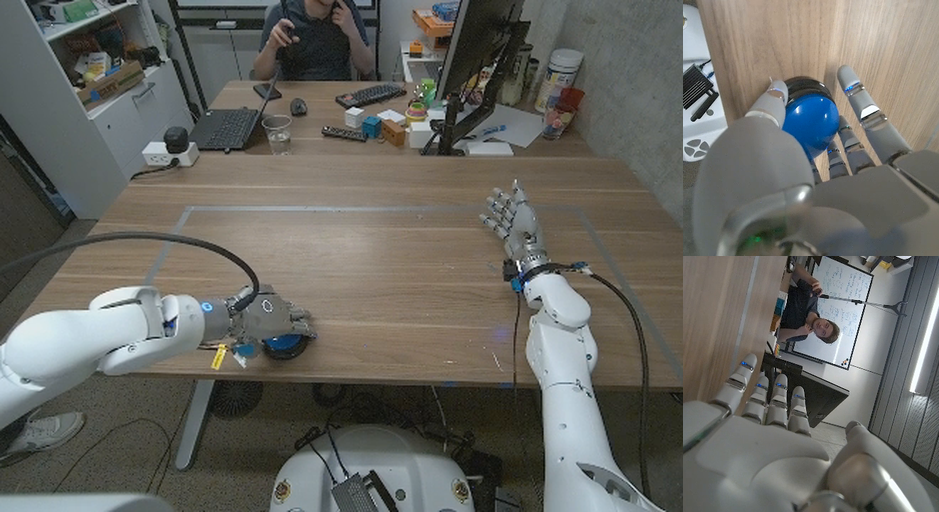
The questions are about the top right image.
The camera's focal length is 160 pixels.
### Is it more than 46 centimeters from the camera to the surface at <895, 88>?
No

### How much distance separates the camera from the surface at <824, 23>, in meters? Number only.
0.14

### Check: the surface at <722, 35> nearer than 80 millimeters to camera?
No

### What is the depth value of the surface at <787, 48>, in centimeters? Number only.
14

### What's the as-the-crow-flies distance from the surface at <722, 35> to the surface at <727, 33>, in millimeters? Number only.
4

